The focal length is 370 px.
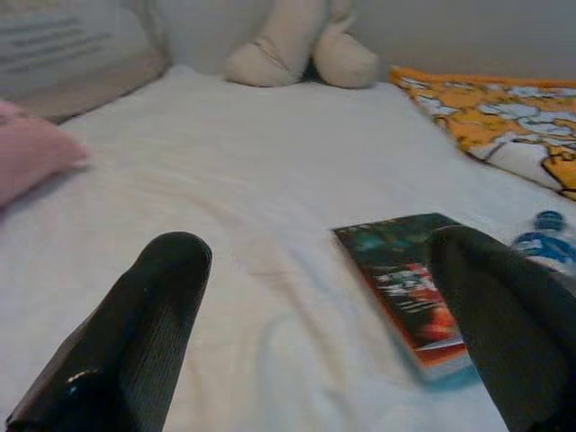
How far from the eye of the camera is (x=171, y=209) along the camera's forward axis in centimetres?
47.9

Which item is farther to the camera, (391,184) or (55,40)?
(55,40)

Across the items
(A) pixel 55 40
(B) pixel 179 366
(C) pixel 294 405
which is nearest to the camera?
(B) pixel 179 366

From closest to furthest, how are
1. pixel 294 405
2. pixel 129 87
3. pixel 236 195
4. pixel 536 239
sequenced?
1. pixel 294 405
2. pixel 536 239
3. pixel 236 195
4. pixel 129 87

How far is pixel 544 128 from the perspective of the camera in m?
0.804

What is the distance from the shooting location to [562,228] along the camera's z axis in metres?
0.395

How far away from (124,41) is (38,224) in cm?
73.2

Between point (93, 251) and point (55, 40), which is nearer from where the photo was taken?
point (93, 251)

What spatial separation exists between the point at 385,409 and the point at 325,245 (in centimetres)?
19.1

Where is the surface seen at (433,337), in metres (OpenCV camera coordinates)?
(0.103, 0.087, 0.265)

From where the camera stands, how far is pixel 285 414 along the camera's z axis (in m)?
0.258

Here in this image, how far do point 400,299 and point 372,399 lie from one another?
81 mm

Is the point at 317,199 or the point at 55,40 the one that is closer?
the point at 317,199

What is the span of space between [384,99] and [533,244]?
73.1 cm

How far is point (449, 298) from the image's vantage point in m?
0.096

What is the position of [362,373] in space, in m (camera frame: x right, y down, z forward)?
(0.056, 0.119, 0.282)

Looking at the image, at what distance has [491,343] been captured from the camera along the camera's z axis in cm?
7.7

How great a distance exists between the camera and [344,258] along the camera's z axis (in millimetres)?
394

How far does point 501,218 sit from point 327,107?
1.745 feet

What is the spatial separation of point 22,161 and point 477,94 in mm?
1082

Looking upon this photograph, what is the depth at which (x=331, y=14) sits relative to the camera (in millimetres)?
1059

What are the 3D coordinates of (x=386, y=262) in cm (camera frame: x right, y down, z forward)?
(9.3, 4.4, 35.5)

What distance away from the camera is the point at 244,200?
0.509 metres
